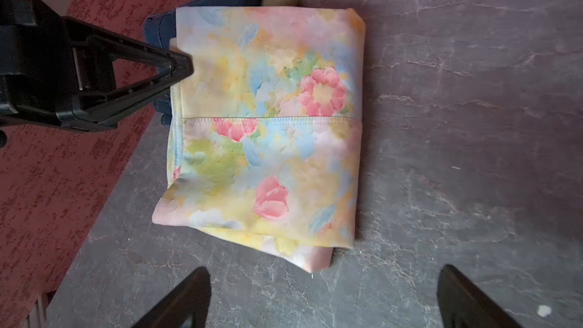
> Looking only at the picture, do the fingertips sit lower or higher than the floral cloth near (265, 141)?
Lower
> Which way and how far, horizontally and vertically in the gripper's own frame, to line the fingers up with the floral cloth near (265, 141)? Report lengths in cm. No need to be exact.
Left 6 cm; down 2 cm
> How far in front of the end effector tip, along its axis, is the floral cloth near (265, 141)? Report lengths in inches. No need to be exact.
6 in
